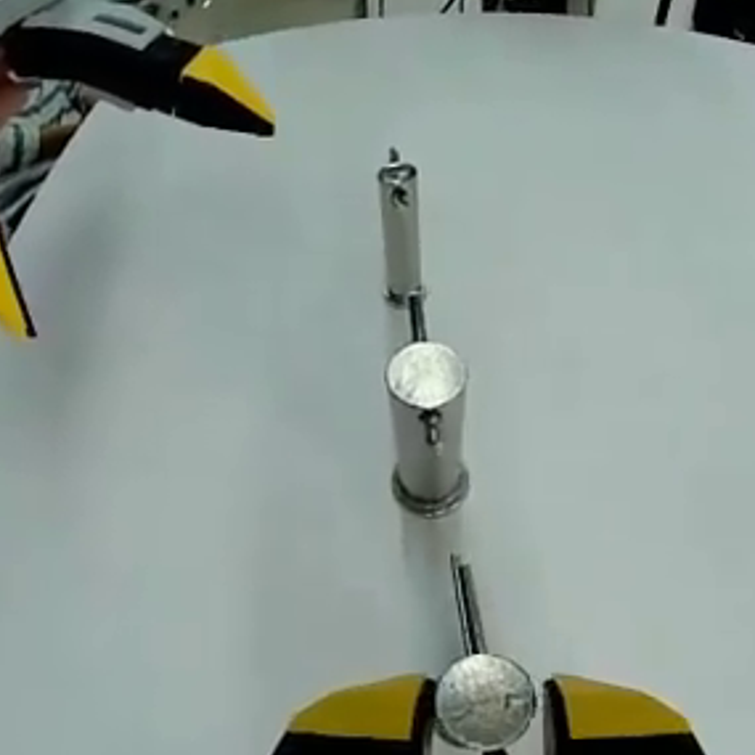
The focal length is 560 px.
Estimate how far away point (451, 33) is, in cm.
38.7
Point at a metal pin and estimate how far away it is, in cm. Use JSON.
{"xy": [427, 374], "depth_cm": 13.3}
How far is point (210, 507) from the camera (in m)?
0.183
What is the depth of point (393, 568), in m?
0.175
